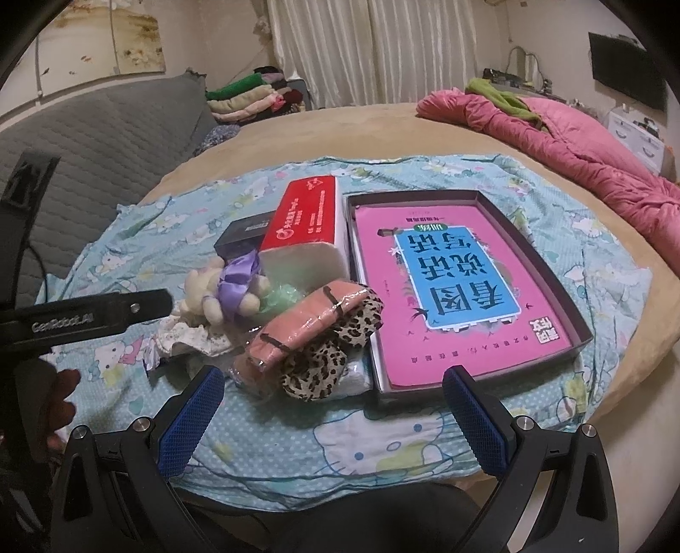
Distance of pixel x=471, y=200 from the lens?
Roughly 0.378 meters

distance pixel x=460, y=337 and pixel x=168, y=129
Roughly 1.478 meters

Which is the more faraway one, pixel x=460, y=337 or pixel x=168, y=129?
Pixel x=168, y=129

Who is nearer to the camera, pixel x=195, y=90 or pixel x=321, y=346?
Pixel x=321, y=346

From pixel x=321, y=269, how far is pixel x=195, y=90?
Roughly 1.874 meters

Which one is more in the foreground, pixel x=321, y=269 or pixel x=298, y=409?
Pixel x=298, y=409

